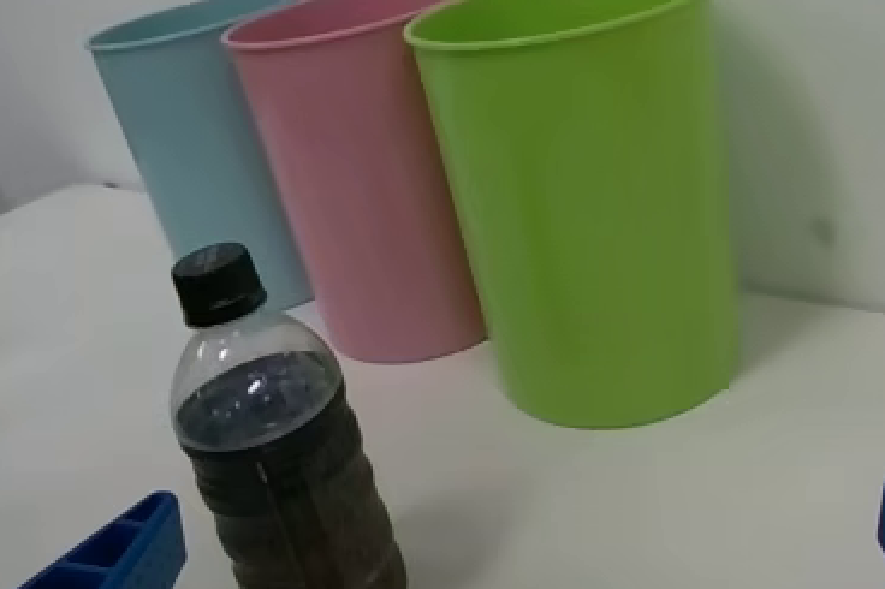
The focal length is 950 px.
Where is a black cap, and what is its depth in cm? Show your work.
Pixel: (217, 284)
Endpoints: (179, 297), (256, 271)
Apparent size = √((256 − 179)² + (297 − 271)²) = 81 px
True size ≈ 3.0 cm
Depth = focal length × true size ÷ apparent size = 950 × 3.0 ÷ 81 = 35.2 cm
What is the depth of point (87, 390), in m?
0.673
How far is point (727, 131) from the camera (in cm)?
59.0
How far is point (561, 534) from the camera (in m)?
0.454
